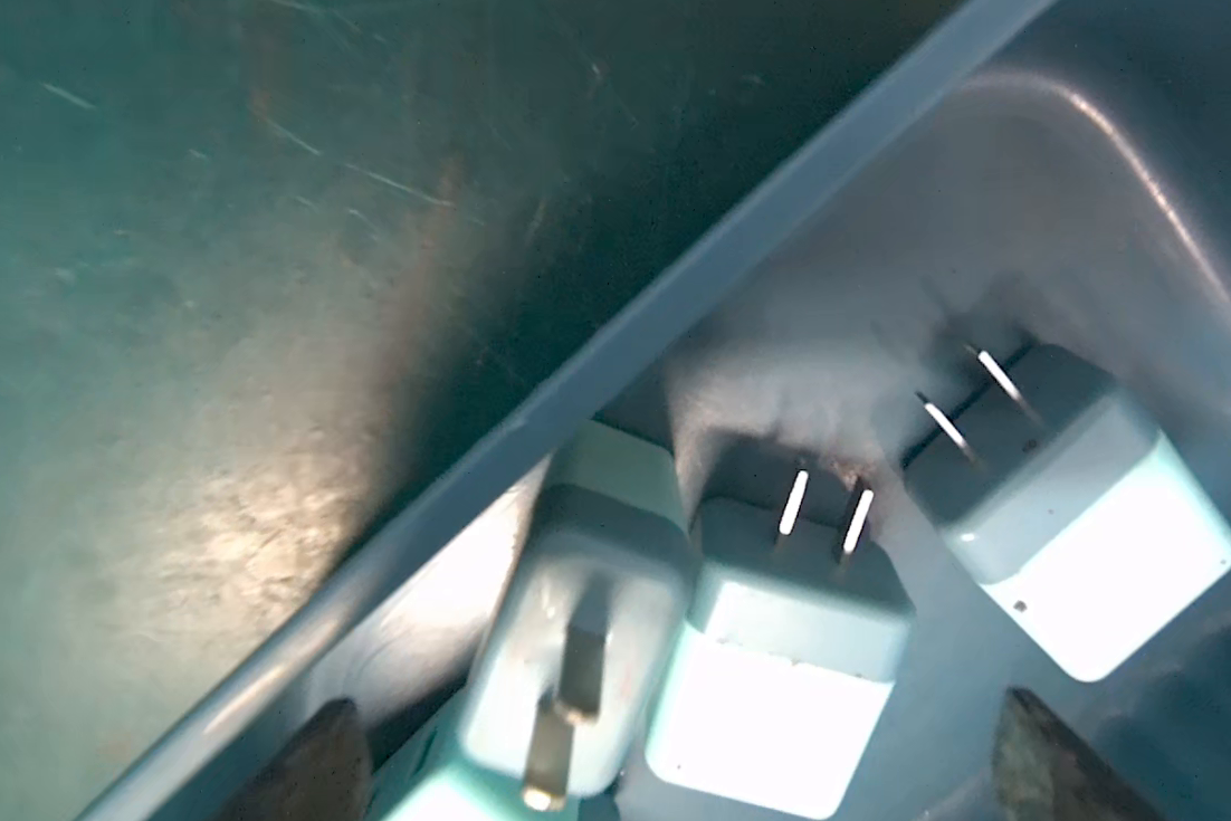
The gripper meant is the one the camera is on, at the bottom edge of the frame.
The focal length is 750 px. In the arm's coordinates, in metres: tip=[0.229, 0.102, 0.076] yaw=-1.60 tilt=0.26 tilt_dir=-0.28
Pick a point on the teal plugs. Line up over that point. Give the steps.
Teal plugs: at (765, 715)
Spot straight below the gripper: (683, 614)
Offset right in the picture ≈ 0.018 m
Offset up in the picture ≈ -0.027 m
Picture right, in the arm's axes = (cos(yaw), sin(yaw)) = (cos(-1.60), sin(-1.60)) = (-0.029, -1.000)
Picture up, in the arm's axes = (-sin(yaw), cos(yaw)) = (1.000, -0.029)
Move = offset right × picture right + offset up × picture up = 0.018 × (-0.029, -1.000) + (-0.027) × (1.000, -0.029) = (-0.028, -0.017) m
Target = tip + move = (0.229, 0.102) + (-0.028, -0.017) = (0.201, 0.085) m
Distance to move = √((-0.028)² + (-0.017)²) = 0.033 m
Lined up before the move (within 0.02 m)? 0.033 ≥ 0.02, so no
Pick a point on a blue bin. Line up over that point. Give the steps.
Blue bin: at (754, 240)
Spot straight below the gripper: (683, 614)
Offset right in the picture ≈ 0.006 m
Offset up in the picture ≈ 0.062 m
Picture right, in the arm's axes = (cos(yaw), sin(yaw)) = (cos(-1.60), sin(-1.60)) = (-0.029, -1.000)
Picture up, in the arm's axes = (-sin(yaw), cos(yaw)) = (1.000, -0.029)
Move = offset right × picture right + offset up × picture up = 0.006 × (-0.029, -1.000) + 0.062 × (1.000, -0.029) = (0.062, -0.008) m
Target = tip + move = (0.229, 0.102) + (0.062, -0.008) = (0.291, 0.094) m
Distance to move = √(0.062² + (-0.008)²) = 0.063 m
Lined up before the move (within 0.02 m)? 0.063 ≥ 0.02, so no
